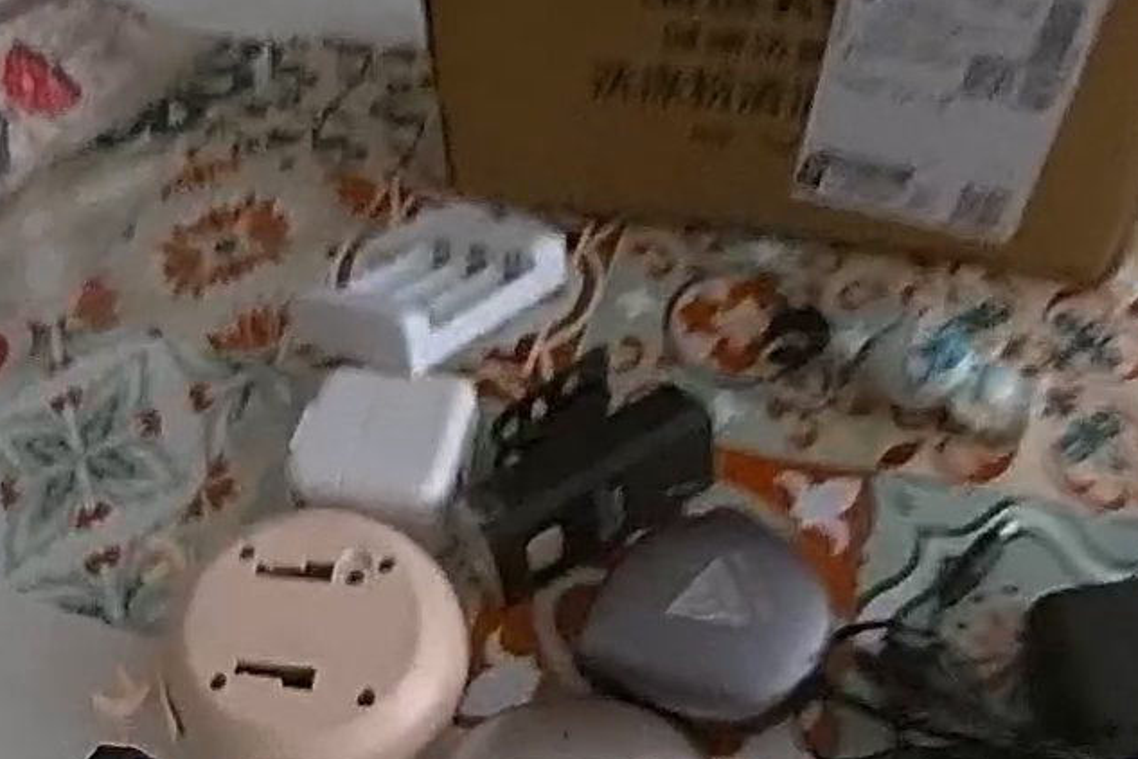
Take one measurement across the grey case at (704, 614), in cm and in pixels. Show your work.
True size ~ 5.2 cm
Edge pixels: (609, 572), (817, 665)
Size in pixels = sqrt((817 - 609)**2 + (665 - 572)**2) = 228 px
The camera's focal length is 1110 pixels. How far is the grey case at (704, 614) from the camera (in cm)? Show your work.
Depth = focal length * true size / size in pixels = 1110 * 5.2 / 228 = 25.3 cm
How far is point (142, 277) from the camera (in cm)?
36.8
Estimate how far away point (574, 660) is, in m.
0.270
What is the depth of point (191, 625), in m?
0.233
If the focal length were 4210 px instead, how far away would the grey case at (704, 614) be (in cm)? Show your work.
Depth = focal length * true size / size in pixels = 4210 * 5.2 / 228 = 96.0 cm
